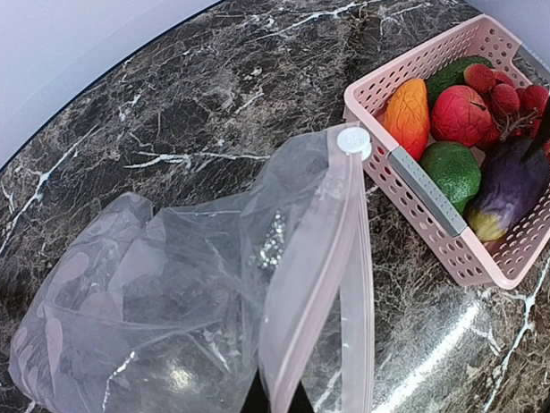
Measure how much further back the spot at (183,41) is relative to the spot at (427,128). Roughly 12.0 cm farther from the camera.
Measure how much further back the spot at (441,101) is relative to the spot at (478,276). Roughly 5.2 cm farther from the camera.
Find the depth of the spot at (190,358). Roughly 24.1 cm from the viewpoint.
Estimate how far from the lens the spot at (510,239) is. It's 23.4 cm away.
